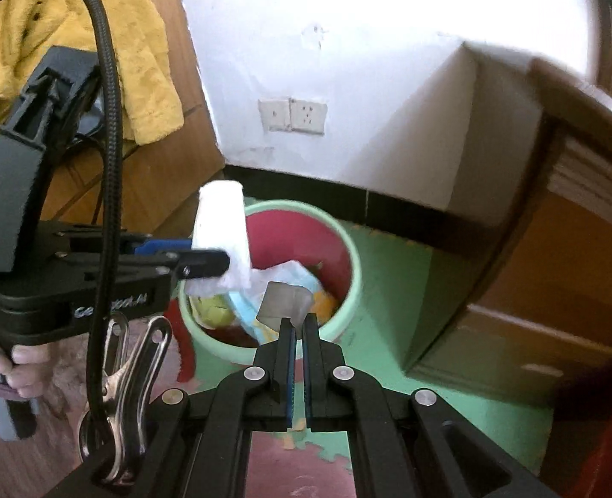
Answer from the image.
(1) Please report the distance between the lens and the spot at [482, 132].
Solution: 271 mm
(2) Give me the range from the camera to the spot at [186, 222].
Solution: 741 mm
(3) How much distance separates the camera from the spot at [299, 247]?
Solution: 461 mm
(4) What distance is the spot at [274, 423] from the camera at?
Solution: 69 mm
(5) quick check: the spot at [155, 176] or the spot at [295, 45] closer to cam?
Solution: the spot at [295, 45]
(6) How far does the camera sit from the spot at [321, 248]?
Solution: 432 mm
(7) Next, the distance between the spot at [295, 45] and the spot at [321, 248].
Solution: 430 mm
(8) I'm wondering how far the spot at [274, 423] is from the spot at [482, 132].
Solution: 383 mm
